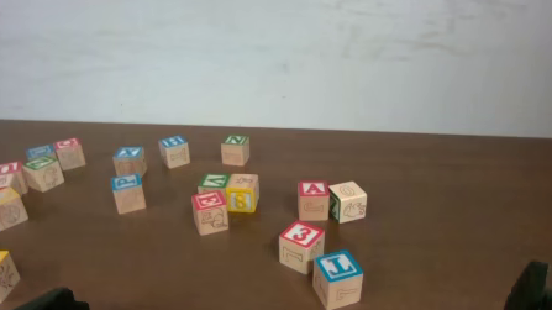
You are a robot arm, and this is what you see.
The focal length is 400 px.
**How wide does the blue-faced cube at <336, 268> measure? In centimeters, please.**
4.1 centimetres.

